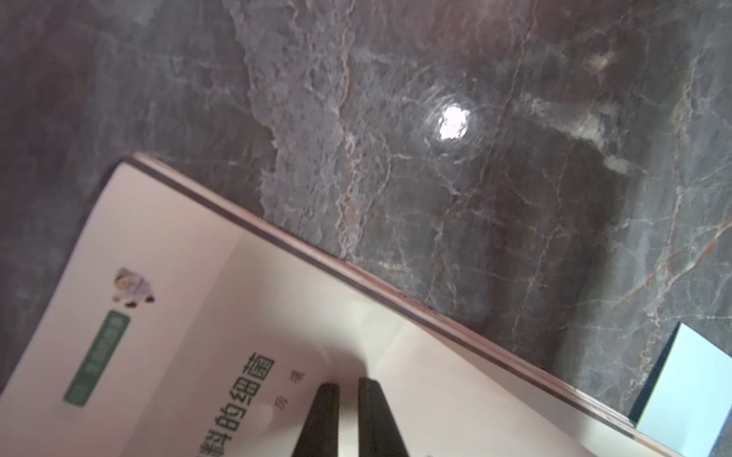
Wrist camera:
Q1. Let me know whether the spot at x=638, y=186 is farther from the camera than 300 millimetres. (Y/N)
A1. N

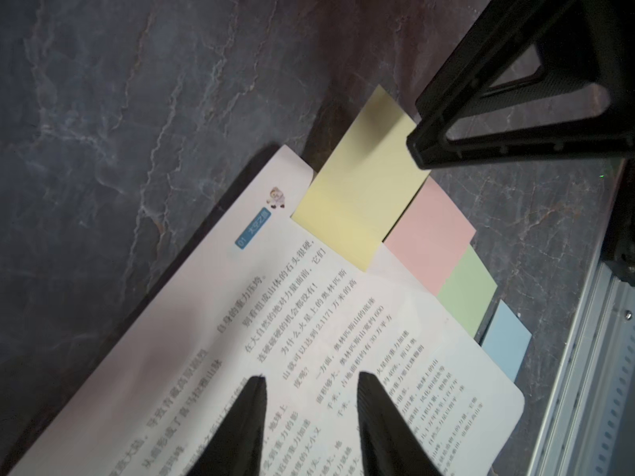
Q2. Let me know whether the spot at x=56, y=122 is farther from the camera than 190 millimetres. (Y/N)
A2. N

